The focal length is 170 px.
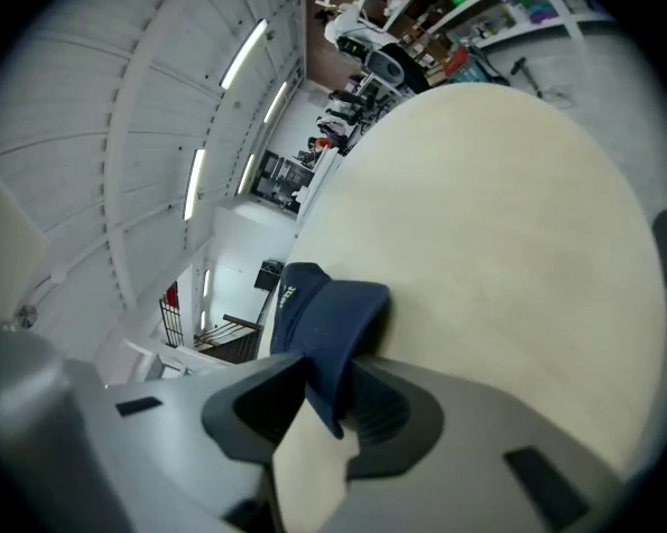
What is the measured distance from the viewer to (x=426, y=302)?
111 millimetres

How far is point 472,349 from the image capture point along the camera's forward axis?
2.77 inches

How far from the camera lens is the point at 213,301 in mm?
5586

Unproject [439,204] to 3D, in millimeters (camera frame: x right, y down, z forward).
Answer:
(93, -54, 131)

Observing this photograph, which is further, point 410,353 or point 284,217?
point 284,217

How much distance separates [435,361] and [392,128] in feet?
1.342

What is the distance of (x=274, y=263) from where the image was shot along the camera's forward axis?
5.208 metres

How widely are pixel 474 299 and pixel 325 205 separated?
1.857 feet

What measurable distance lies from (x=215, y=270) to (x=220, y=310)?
197.1 cm

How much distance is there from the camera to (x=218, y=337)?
5.651 meters

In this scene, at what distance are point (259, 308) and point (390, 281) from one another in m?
6.825

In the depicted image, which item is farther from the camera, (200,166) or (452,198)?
(200,166)

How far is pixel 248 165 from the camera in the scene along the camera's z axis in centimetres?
411.3

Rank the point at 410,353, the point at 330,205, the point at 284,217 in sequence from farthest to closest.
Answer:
the point at 284,217 → the point at 330,205 → the point at 410,353

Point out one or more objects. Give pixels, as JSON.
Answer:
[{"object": "dark blue brim", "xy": [330, 310]}]

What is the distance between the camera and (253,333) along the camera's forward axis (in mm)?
5357

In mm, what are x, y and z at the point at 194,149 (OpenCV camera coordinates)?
(-2376, -2065, 2066)

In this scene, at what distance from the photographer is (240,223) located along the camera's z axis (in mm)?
4386
